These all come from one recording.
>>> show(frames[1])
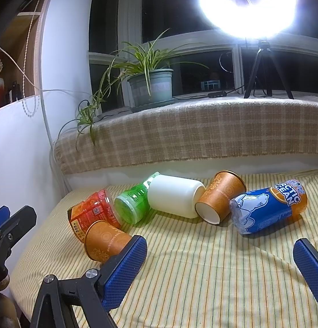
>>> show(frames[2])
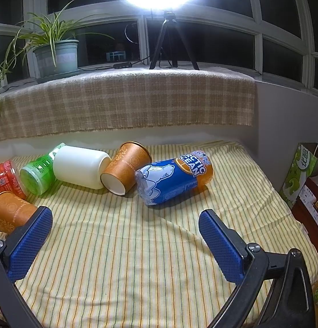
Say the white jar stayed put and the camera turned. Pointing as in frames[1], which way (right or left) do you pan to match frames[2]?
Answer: right
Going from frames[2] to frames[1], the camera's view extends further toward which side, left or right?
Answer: left
